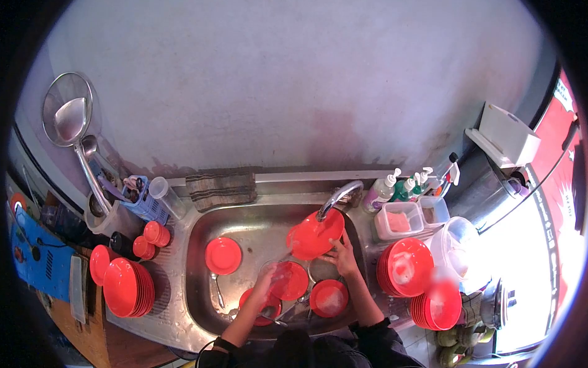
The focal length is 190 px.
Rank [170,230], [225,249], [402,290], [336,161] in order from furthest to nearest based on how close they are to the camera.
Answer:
[336,161]
[225,249]
[170,230]
[402,290]

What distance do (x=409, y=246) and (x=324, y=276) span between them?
32.4 cm

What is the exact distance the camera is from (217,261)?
2.023ft

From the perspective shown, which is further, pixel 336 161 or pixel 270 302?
pixel 336 161

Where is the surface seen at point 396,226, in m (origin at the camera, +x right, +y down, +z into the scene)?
(0.328, 0.133, 0.534)

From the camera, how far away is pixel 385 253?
474mm

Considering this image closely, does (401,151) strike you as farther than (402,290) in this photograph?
Yes

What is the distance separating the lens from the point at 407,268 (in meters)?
0.45

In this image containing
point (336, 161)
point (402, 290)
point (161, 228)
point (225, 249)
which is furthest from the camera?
point (336, 161)

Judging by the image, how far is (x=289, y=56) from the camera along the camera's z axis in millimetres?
357

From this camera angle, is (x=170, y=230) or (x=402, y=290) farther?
(x=170, y=230)

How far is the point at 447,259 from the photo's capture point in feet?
1.21

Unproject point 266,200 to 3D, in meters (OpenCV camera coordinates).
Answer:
(-0.093, 0.053, 0.629)

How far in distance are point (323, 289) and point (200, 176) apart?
1.832 feet

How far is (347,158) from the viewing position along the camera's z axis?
2.253 feet

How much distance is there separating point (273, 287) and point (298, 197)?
325 millimetres

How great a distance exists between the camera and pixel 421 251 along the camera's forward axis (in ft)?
1.46

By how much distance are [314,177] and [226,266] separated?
445mm

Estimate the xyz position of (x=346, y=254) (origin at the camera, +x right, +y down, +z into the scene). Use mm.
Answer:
(126, 170, 425)

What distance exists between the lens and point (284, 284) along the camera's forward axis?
59.5 cm

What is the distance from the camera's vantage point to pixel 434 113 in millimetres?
509

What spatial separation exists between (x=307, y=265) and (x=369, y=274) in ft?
0.77

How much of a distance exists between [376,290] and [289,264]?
31.3 centimetres
